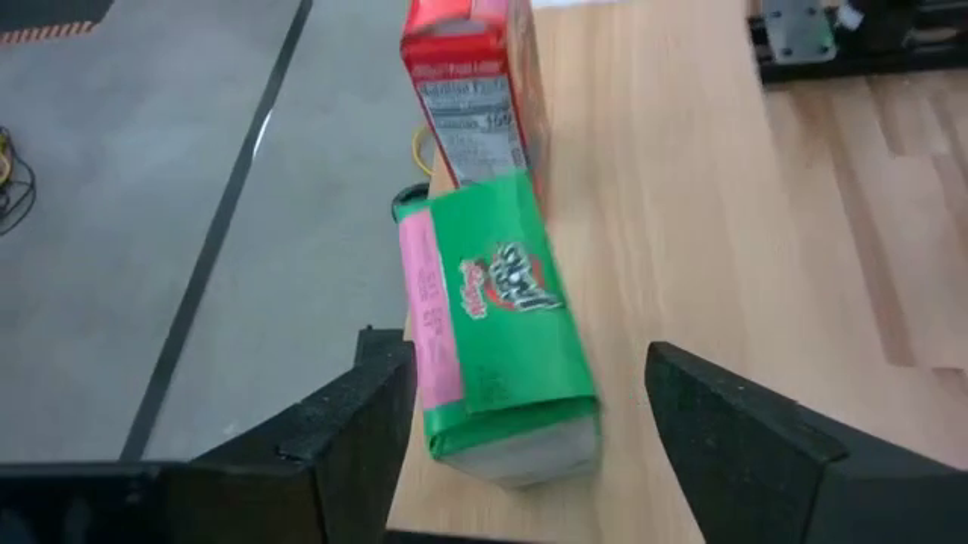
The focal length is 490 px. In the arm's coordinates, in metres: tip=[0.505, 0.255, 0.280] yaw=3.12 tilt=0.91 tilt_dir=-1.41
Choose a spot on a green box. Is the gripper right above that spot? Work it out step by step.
Green box: pixel (507, 327)
Where the gripper would land: (534, 364)
Error right in the picture: about -0.006 m
Error up in the picture: about 0.010 m
Picture right, in the arm's axes = (cos(yaw), sin(yaw)) = (cos(3.12), sin(3.12)) = (-1.000, 0.022)
Picture up, in the arm's axes = (-sin(yaw), cos(yaw)) = (-0.022, -1.000)
Move = error right * picture right + error up * picture up = -0.006 * (-1.000, 0.022) + 0.010 * (-0.022, -1.000) = (0.006, -0.010) m
New position = tip + move = (0.505, 0.255) + (0.006, -0.010) = (0.511, 0.245) m
Length of the move = sqrt(0.006^2 + (-0.010)^2) = 0.012 m
Lined up (within 0.02 m)? 0.012 < 0.02, so yes
